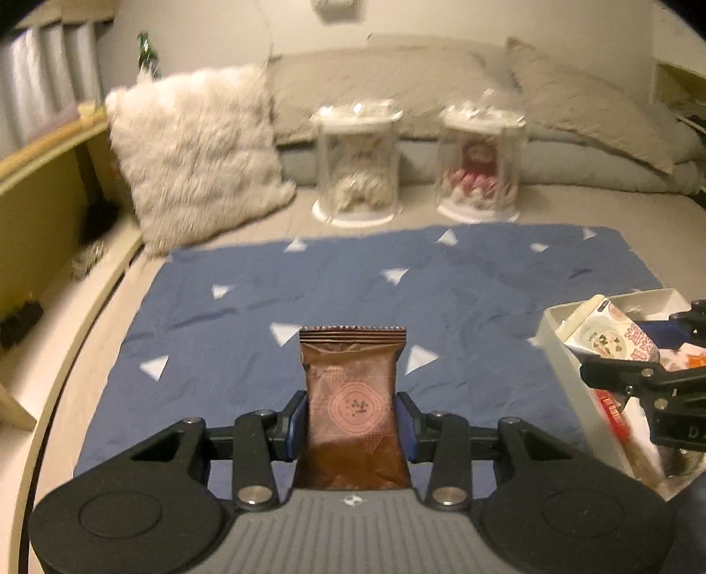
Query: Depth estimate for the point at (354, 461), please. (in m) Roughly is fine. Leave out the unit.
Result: 0.12
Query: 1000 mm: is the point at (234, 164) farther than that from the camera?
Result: no
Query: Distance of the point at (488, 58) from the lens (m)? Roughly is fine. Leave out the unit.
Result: 0.81
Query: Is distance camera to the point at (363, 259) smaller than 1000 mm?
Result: yes
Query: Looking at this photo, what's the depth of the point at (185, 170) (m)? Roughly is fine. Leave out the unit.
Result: 0.50
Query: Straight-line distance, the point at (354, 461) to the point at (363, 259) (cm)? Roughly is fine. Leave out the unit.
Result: 43
